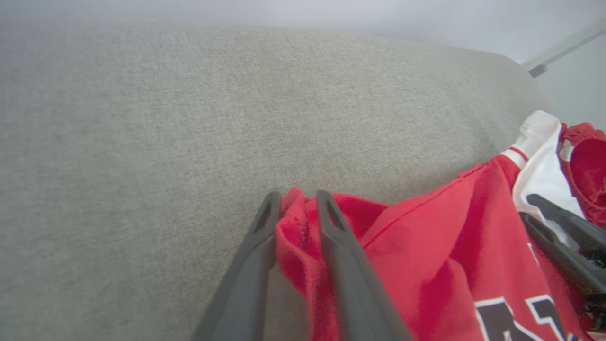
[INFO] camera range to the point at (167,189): 11.0 cm
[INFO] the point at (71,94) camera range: 10.7 cm
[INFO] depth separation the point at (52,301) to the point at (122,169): 2.6 cm
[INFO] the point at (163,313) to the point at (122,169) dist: 6.6 cm
